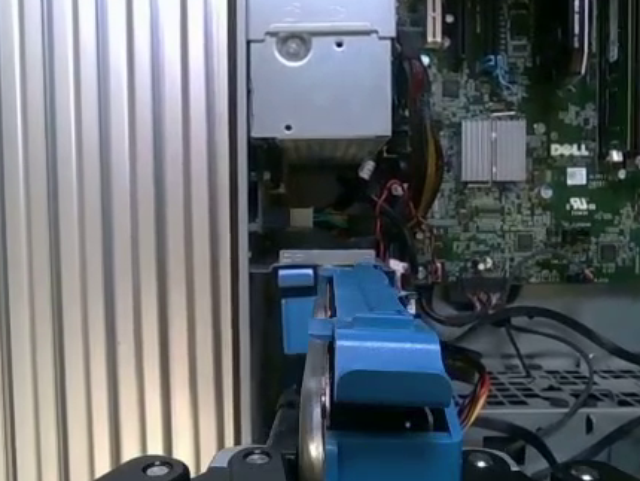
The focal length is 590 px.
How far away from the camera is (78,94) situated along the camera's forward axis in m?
0.42

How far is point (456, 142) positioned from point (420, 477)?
334 millimetres

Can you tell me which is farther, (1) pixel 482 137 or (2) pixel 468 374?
(1) pixel 482 137

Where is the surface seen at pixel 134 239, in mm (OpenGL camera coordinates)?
(-134, 1, -424)

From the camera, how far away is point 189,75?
1.383ft

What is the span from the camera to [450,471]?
3.94 inches

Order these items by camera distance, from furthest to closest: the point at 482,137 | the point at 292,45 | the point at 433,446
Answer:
1. the point at 482,137
2. the point at 292,45
3. the point at 433,446

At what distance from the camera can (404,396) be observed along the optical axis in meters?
0.10

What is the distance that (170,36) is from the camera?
16.57 inches

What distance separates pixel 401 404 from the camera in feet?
0.34

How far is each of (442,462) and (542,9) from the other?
0.38 meters

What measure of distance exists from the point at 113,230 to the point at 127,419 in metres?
0.14

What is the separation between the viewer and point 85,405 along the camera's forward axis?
16.86 inches

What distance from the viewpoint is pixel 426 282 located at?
0.41 m

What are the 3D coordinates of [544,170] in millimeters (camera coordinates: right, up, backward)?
(155, 48, -410)

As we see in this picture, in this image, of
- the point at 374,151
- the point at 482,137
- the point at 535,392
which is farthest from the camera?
the point at 482,137

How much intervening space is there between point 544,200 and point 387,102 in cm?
19.7

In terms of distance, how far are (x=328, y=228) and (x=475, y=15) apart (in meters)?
0.19

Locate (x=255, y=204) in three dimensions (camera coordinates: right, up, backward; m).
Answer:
(-0.032, 0.017, -0.288)

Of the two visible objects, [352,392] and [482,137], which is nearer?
[352,392]

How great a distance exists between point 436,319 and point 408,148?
0.12 m

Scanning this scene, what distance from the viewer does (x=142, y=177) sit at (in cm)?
42.3

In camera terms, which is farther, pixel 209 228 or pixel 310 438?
pixel 209 228
